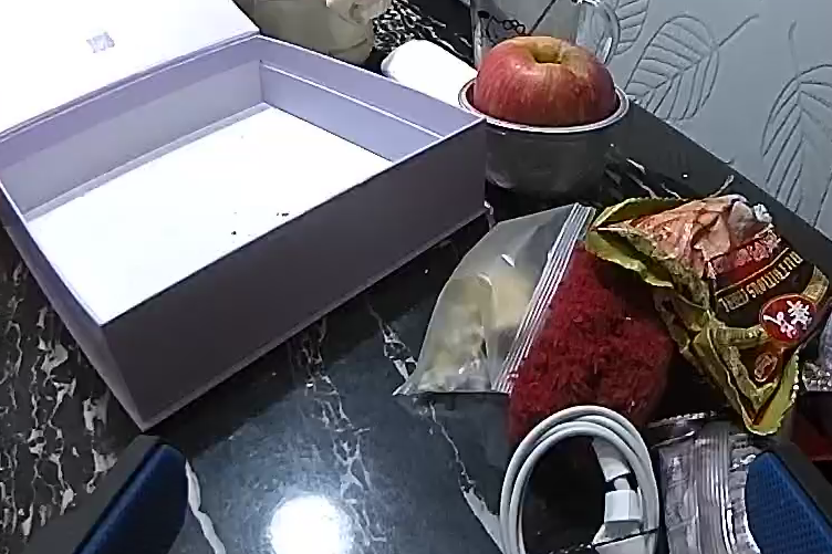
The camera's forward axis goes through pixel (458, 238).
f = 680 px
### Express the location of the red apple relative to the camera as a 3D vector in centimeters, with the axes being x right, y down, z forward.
(4.2, -8.7, 34.6)

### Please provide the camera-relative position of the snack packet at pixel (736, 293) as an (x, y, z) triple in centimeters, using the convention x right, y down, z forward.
(9.5, 1.6, 22.0)

